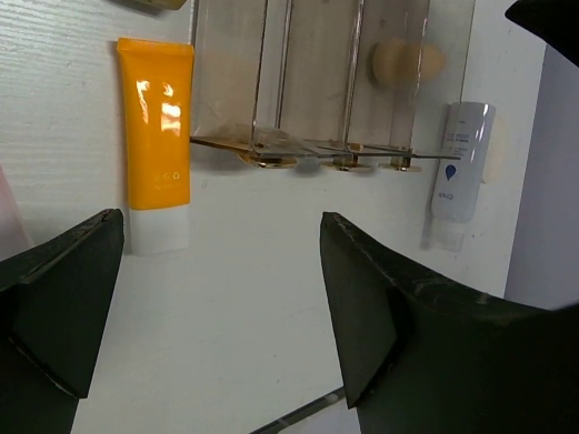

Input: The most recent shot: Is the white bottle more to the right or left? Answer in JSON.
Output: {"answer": "right"}
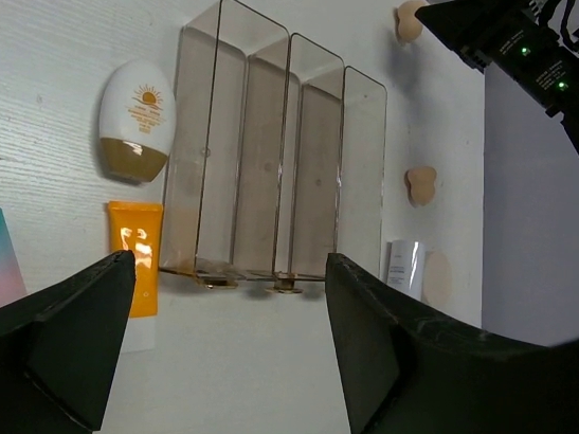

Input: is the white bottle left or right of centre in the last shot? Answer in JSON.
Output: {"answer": "left"}
